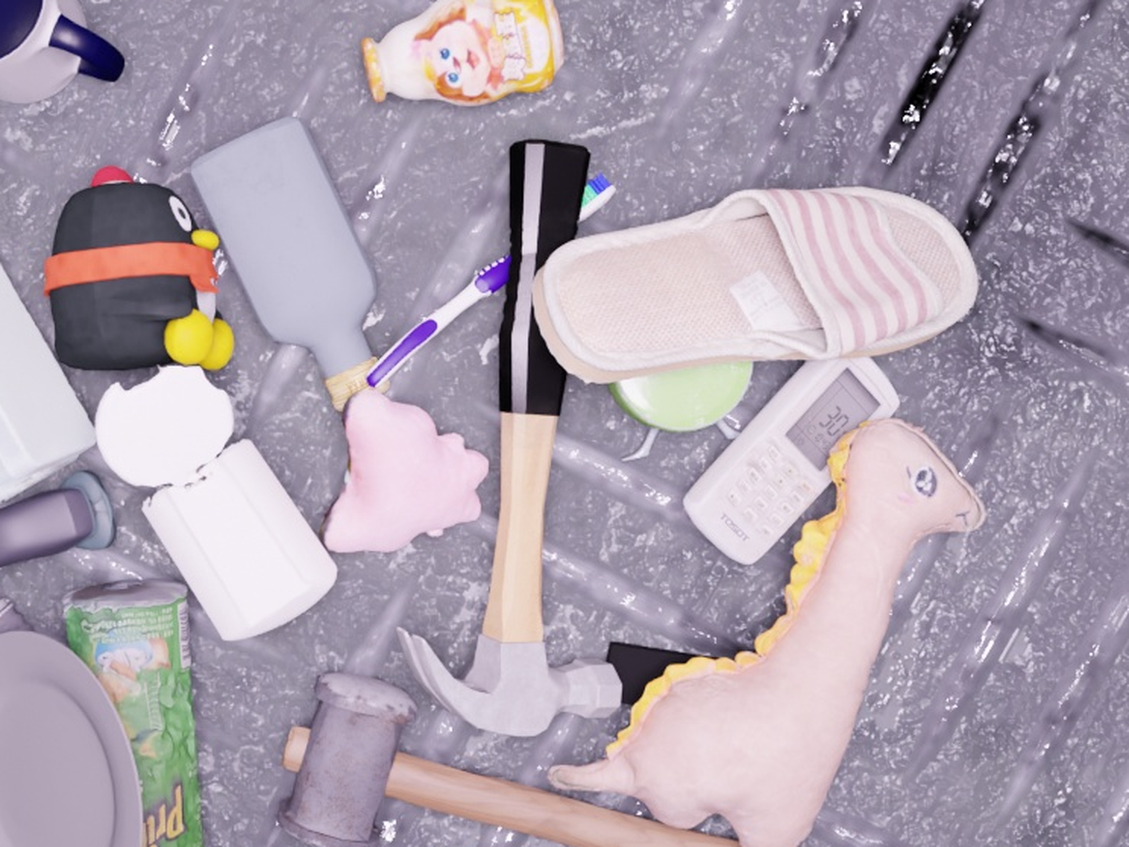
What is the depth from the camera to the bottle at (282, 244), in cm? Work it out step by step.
Opposite edges: (241, 137), (358, 392)
Physical span across the view ≈ 16.0 cm
Span in the image = √((358 − 241)² + (392 − 137)²) = 281 px
Focal length ≈ 1390 px
Distance from the camera = focal length × physical span / span in the image = 1390 × 16.0 / 281 = 79.1 cm
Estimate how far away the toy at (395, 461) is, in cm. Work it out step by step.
Opposite edges: (329, 512), (481, 512)
Physical span across the view ≈ 8.7 cm
Span in the image = 481 − 329 = 152 px
Distance from the camera = focal length × physical span / span in the image = 1390 × 8.7 / 152 = 79.6 cm
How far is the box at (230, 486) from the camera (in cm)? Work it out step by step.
Opposite edges: (116, 382), (277, 628)
Physical span across the view ≈ 16.2 cm
Span in the image = √((277 − 116)² + (628 − 382)²) = 294 px
Distance from the camera = focal length × physical span / span in the image = 1390 × 16.2 / 294 = 76.6 cm
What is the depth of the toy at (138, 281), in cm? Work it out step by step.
Opposite edges: (115, 166), (115, 371)
Physical span across the view ≈ 11.3 cm
Span in the image = 371 − 166 = 205 px
Distance from the camera = focal length × physical span / span in the image = 1390 × 11.3 / 205 = 76.6 cm
